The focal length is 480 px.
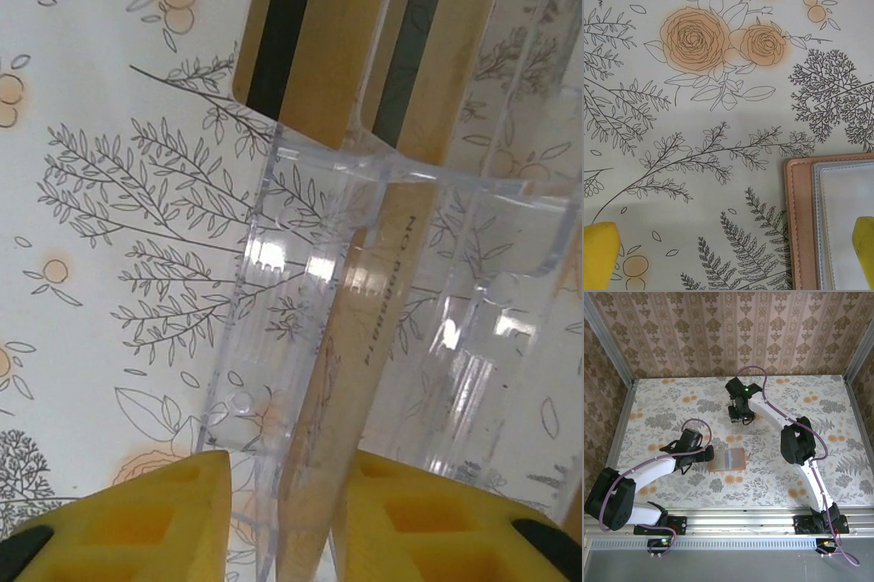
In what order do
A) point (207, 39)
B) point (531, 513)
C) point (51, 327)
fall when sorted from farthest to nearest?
1. point (51, 327)
2. point (207, 39)
3. point (531, 513)

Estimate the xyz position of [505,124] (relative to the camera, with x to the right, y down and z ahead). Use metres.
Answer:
(0.061, -0.047, 0.135)

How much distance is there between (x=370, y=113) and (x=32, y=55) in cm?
12.4

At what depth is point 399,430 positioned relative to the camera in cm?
15.5

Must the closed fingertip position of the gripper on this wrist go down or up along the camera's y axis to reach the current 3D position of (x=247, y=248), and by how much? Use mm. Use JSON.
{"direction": "up", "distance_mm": 49}

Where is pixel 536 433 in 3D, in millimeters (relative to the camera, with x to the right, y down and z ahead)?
(78, 45, 151)

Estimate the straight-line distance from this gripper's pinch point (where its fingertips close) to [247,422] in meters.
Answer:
0.066

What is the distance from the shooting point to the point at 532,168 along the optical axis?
0.449 feet

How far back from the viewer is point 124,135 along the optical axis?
144 mm

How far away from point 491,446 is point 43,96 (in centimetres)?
18.1

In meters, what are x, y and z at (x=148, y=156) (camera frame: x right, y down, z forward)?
(-0.044, -0.041, 0.145)

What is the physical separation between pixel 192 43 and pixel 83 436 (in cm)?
13.5

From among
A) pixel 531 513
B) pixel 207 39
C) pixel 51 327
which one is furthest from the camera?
pixel 51 327

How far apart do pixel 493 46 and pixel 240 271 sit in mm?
96

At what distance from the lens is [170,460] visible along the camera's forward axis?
16.3cm

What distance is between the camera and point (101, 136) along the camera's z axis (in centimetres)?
14.5

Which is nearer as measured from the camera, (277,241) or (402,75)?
(402,75)

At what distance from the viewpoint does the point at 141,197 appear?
147 mm

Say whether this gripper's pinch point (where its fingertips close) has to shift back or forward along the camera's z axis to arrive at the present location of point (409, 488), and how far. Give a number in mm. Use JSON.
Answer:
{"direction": "back", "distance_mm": 20}

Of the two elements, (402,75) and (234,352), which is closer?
(402,75)

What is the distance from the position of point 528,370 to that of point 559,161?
63mm

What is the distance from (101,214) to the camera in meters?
0.149

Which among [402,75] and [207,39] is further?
[207,39]

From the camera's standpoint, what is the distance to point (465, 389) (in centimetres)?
15.2

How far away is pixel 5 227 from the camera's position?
15.3cm

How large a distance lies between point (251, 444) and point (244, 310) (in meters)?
0.046

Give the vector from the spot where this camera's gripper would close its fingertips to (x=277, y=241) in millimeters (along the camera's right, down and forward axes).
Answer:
(-2, -51, 52)
